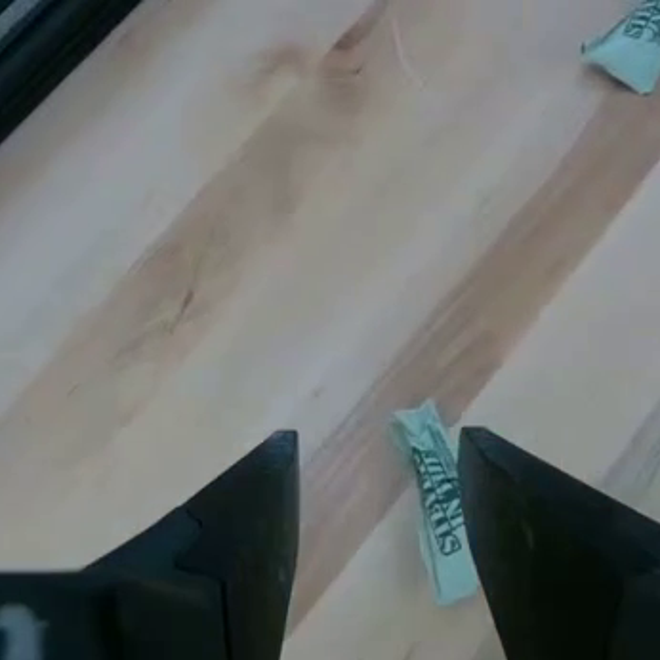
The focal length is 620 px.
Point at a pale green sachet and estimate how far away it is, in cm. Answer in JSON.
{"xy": [420, 432], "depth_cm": 19.3}
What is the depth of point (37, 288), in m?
0.238
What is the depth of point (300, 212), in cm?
22.8
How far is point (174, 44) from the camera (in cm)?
26.7
